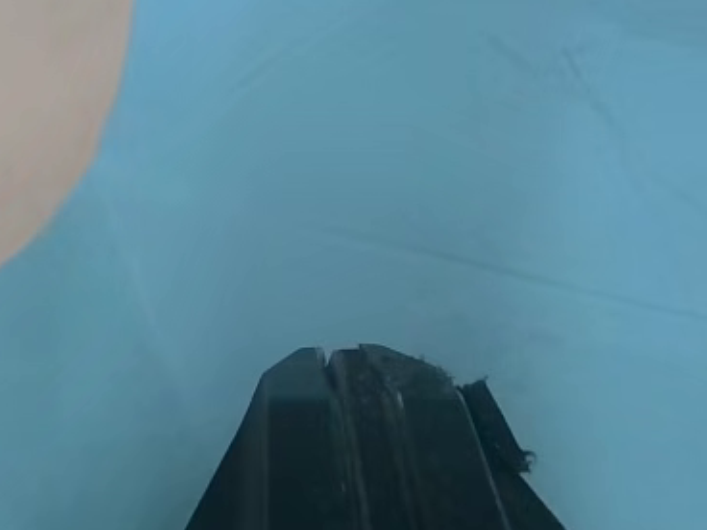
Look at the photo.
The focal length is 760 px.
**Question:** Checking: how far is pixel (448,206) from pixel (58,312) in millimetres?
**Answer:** Around 56 millimetres, point to point.

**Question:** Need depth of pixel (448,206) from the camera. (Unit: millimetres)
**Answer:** Somewhere near 110 millimetres.

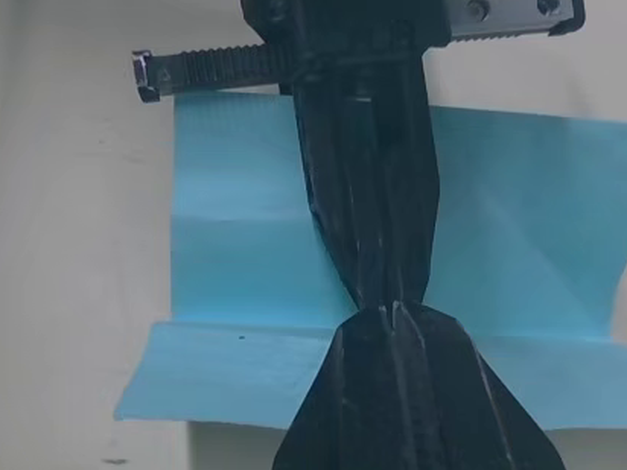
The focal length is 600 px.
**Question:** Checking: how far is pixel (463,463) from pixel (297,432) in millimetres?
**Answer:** Around 19 millimetres, point to point.

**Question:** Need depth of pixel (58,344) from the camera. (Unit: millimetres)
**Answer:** Somewhere near 174 millimetres.

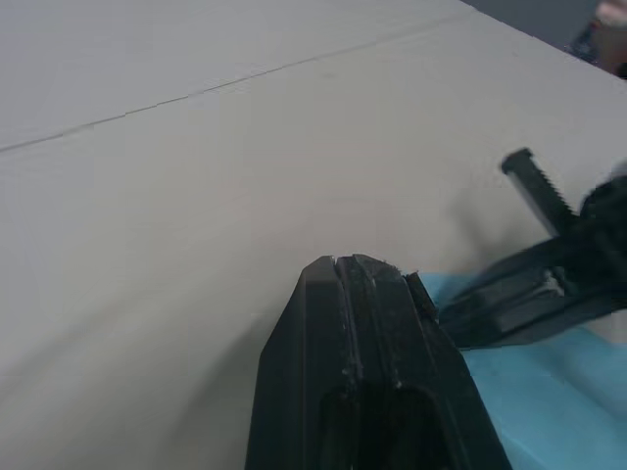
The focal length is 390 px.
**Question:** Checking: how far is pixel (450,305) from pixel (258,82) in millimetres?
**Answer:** Around 189 millimetres, point to point.

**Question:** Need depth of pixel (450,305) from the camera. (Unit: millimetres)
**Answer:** Somewhere near 142 millimetres.

